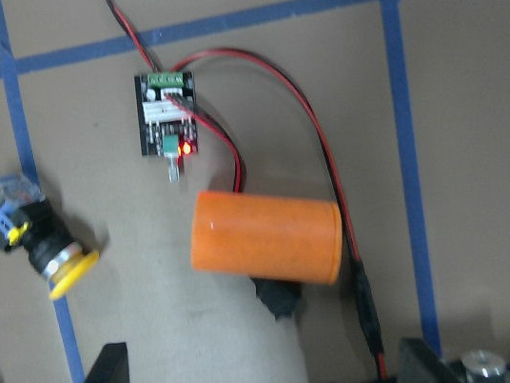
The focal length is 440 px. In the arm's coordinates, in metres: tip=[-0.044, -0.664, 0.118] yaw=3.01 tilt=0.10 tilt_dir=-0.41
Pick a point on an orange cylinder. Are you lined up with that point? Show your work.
Orange cylinder: pixel (253, 235)
Spot straight below the gripper: (264, 280)
Offset right in the picture ≈ -0.005 m
Offset up in the picture ≈ 0.027 m
Picture right, in the arm's axes = (cos(yaw), sin(yaw)) = (cos(3.01), sin(3.01)) = (-0.991, 0.131)
Picture up, in the arm's axes = (-sin(yaw), cos(yaw)) = (-0.131, -0.991)
Move = offset right × picture right + offset up × picture up = -0.005 × (-0.991, 0.131) + 0.027 × (-0.131, -0.991) = (0.001, -0.027) m
Goal = tip + move = (-0.044, -0.664) + (0.001, -0.027) = (-0.043, -0.691) m
Length of the move = √(0.001² + (-0.027)²) = 0.027 m
Lined up (within 0.02 m)? 0.027 ≥ 0.02, so no
